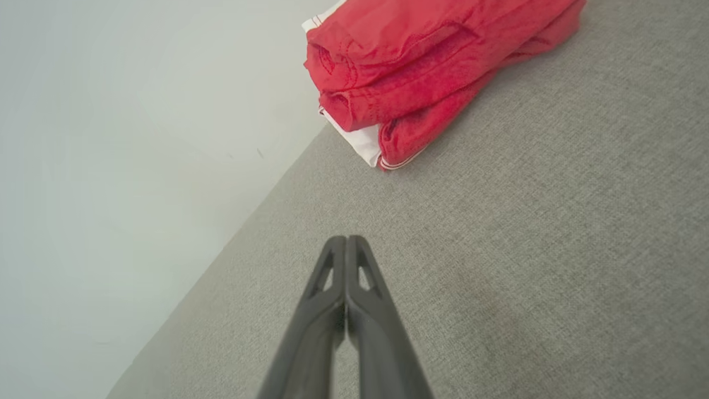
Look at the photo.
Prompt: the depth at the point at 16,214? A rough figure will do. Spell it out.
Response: Fifty centimetres.

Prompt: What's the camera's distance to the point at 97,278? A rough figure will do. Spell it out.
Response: Fifty-nine centimetres.

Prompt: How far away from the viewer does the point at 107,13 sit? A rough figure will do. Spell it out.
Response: Forty centimetres.

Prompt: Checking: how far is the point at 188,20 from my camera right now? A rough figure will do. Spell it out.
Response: Forty-two centimetres.

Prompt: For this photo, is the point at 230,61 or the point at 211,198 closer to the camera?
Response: The point at 230,61.

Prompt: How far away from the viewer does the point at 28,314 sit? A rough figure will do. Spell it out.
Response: Sixty centimetres.

